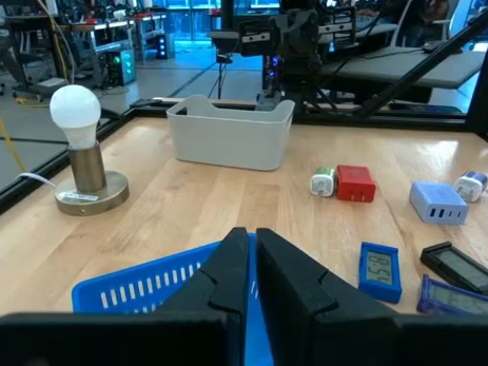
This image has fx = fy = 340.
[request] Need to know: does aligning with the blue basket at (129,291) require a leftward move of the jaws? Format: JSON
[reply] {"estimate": true}
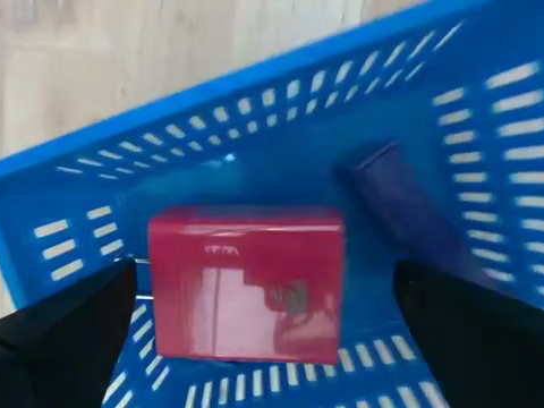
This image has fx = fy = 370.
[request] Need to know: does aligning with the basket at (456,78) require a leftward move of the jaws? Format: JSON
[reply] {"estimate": false}
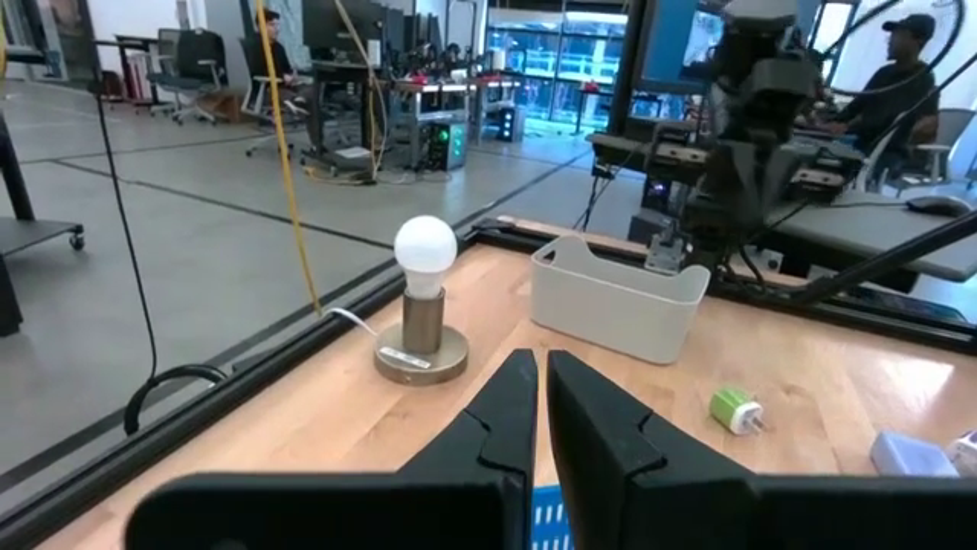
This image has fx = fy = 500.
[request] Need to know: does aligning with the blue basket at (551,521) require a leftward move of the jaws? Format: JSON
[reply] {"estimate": false}
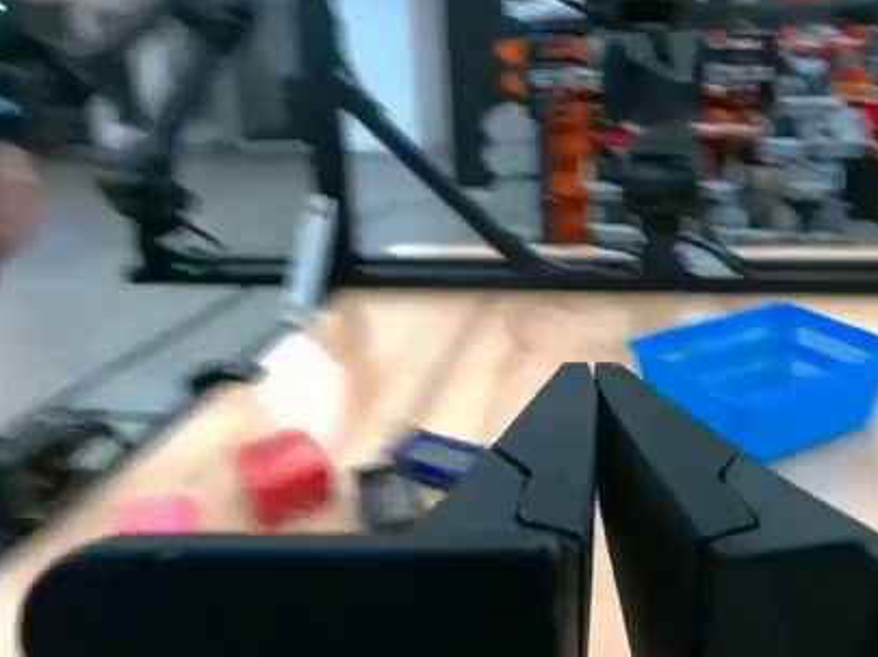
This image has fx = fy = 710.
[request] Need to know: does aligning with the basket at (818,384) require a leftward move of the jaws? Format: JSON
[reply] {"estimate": false}
